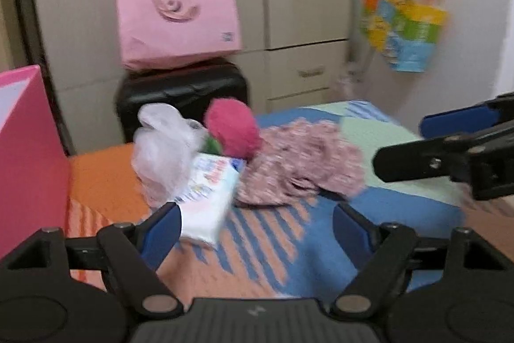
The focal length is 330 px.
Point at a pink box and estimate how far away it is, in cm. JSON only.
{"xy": [6, 152], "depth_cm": 13.7}
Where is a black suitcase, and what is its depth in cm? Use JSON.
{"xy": [188, 88], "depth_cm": 79.6}
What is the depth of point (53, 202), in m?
0.205
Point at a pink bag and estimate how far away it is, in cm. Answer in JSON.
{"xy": [178, 16], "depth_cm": 79.0}
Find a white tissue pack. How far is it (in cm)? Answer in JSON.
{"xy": [205, 202], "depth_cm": 21.8}
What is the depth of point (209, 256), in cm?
20.3
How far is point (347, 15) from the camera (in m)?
1.126
